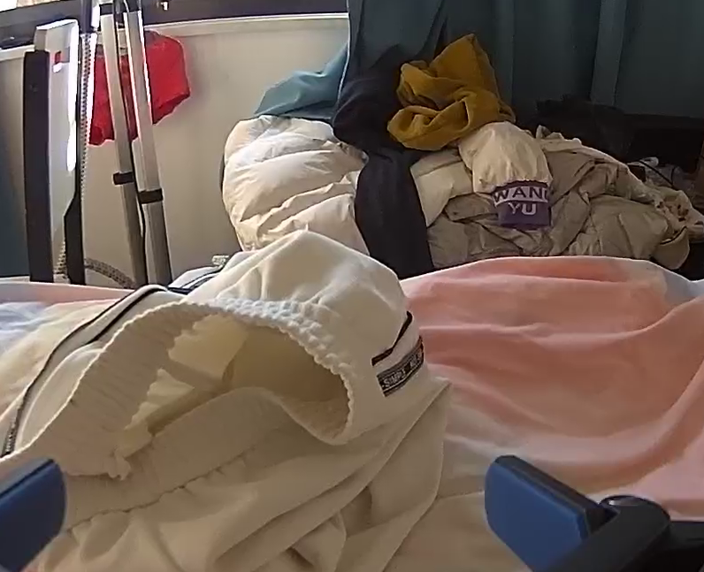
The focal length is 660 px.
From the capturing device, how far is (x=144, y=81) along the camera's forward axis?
1.379 metres

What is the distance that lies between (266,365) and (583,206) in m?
1.005

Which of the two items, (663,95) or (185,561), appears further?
(663,95)

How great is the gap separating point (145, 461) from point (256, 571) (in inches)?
3.46

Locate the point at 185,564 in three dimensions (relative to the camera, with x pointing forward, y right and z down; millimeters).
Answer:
(311, -85, 144)

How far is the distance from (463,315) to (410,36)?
107.7 centimetres

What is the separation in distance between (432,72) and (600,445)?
3.839 feet

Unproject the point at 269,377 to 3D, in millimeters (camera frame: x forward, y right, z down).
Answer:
(378, -48, 53)

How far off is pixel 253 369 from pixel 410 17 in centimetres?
131.1

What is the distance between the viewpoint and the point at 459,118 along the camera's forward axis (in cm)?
131.5

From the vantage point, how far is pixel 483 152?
4.076ft

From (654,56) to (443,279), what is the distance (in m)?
1.354

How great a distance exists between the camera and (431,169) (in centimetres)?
126.9

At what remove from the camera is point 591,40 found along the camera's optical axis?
5.135 ft

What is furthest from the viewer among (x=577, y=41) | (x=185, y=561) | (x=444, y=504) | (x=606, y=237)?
(x=577, y=41)

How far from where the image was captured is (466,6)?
1.502m

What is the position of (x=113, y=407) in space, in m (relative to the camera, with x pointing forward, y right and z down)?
(0.319, -0.123, 0.062)

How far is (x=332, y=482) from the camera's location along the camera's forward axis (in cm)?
35.9

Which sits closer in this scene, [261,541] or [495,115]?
[261,541]

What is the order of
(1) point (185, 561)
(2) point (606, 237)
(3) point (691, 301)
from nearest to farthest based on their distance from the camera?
(1) point (185, 561), (3) point (691, 301), (2) point (606, 237)

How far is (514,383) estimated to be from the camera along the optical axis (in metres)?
0.551

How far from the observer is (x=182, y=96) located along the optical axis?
64.52 inches
